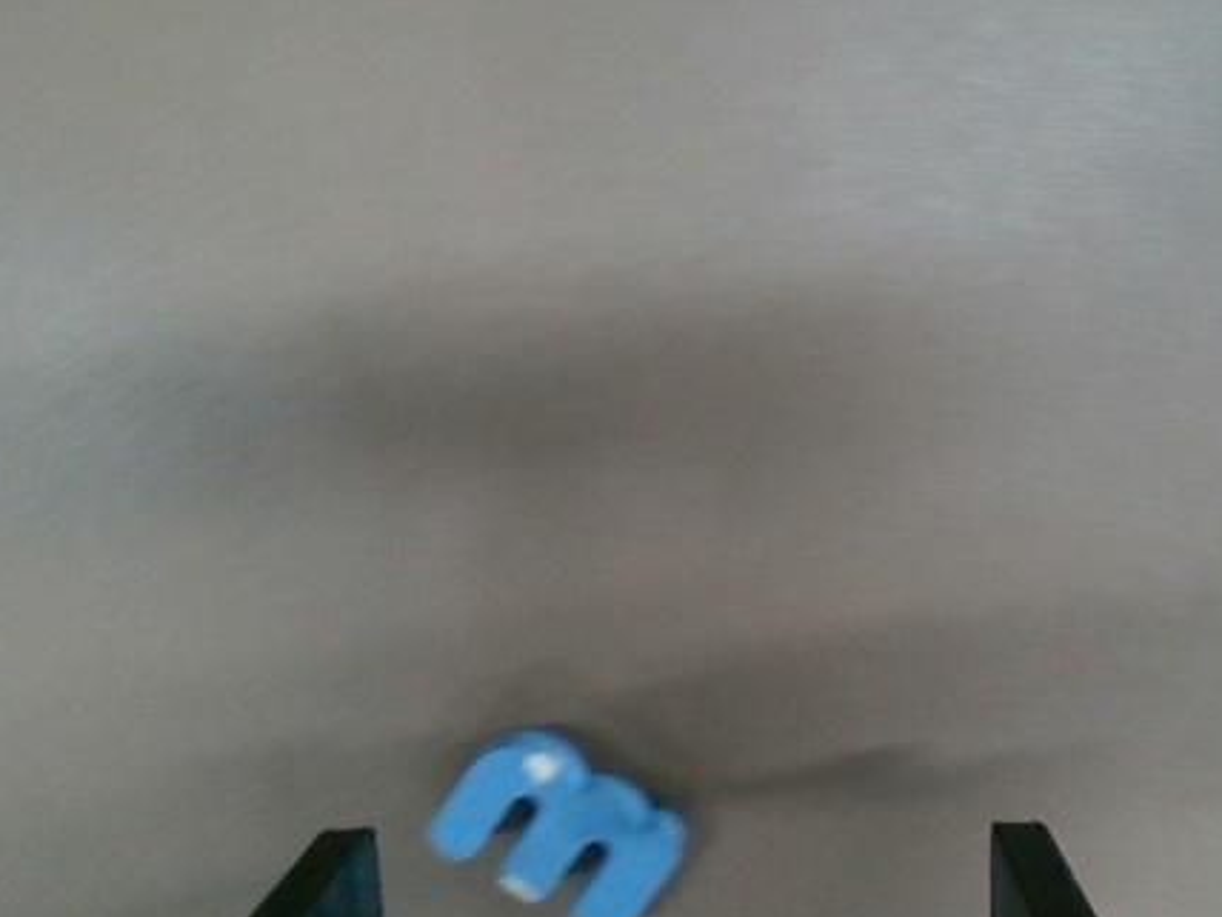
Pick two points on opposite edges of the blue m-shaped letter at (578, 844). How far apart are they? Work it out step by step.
Real size: about 3.7 cm
Edges: (463, 771), (658, 895)
Size in pixels = sqrt((658 - 463)^2 + (895 - 771)^2) = 231 px
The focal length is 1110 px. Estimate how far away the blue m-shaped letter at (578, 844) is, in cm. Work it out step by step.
Depth = focal length * real size / size in pixels = 1110 * 3.7 / 231 = 17.8 cm
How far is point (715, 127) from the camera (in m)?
0.17
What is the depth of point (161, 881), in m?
0.19
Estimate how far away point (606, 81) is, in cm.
16.4
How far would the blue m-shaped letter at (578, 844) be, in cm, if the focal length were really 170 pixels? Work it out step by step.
Depth = focal length * real size / size in pixels = 170 * 3.7 / 231 = 2.7 cm
